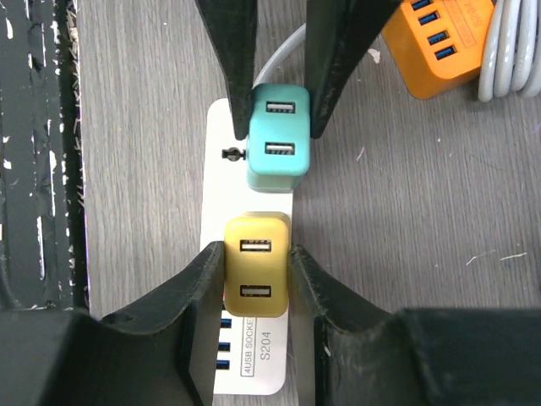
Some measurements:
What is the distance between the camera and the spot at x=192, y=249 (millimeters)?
~225mm
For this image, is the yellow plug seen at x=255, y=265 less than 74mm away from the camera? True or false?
false
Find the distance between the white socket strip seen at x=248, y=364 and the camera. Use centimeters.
~18.6cm
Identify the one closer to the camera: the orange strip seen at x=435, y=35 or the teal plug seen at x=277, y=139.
the teal plug
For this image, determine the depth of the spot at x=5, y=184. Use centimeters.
~22.6cm
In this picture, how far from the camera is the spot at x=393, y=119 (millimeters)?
~233mm
